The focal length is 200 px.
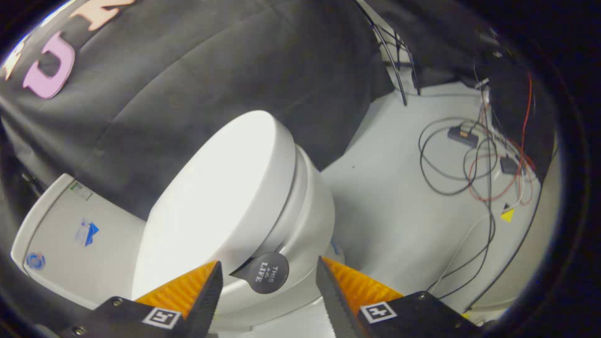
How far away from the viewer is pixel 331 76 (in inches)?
24.94

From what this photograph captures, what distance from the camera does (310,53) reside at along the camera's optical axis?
0.56m

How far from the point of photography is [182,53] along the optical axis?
17.02 inches

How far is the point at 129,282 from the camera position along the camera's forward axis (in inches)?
9.01

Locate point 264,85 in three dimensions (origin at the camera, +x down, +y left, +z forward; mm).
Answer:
(-298, 101, 578)

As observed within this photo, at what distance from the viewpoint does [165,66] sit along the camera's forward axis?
43.3 centimetres

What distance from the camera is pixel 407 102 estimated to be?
0.73m

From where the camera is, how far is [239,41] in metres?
0.47

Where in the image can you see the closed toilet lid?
[217, 197]

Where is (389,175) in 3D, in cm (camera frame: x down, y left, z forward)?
(1.6, -26.2, 56.0)

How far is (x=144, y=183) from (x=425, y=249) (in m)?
0.91

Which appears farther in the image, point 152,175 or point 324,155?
point 324,155

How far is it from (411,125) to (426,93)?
0.25m

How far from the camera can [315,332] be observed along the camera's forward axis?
0.29 m

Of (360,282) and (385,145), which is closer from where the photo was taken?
(360,282)

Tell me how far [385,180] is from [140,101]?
2.583ft

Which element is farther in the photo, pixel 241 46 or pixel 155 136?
pixel 155 136

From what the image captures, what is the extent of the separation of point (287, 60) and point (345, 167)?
440 millimetres
